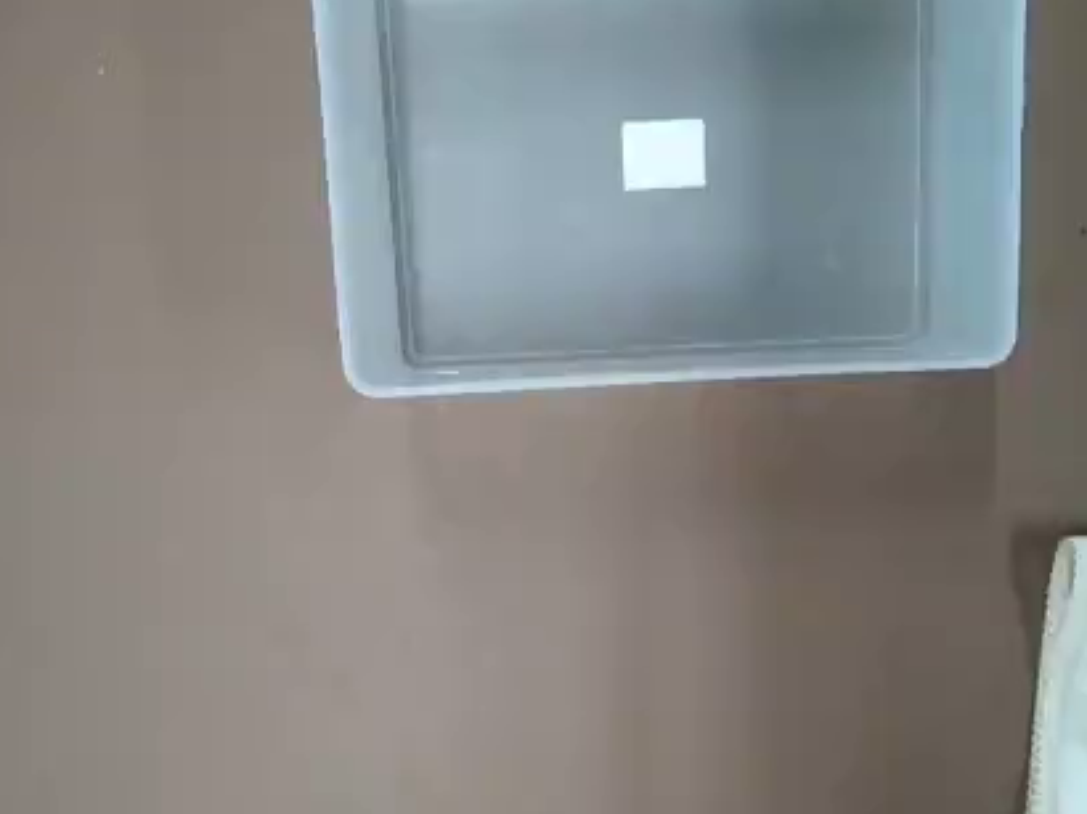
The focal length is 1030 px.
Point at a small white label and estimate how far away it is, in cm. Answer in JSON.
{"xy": [661, 157], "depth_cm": 56.9}
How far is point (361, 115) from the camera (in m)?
0.529
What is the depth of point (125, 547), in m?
0.611
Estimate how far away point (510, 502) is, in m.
0.602
